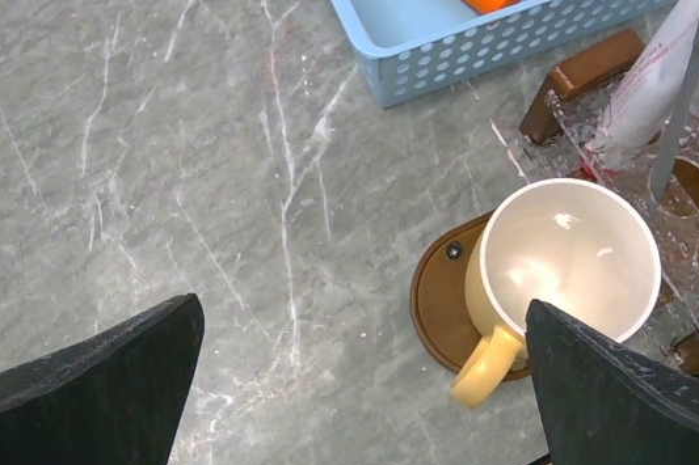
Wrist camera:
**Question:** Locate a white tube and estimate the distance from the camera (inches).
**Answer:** 651,71, 11 inches

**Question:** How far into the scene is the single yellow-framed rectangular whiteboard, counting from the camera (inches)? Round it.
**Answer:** I can't tell, because I don't see any single yellow-framed rectangular whiteboard.

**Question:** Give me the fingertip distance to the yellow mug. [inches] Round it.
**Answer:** ~8 inches

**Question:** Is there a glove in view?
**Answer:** Nope

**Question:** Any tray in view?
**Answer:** Yep

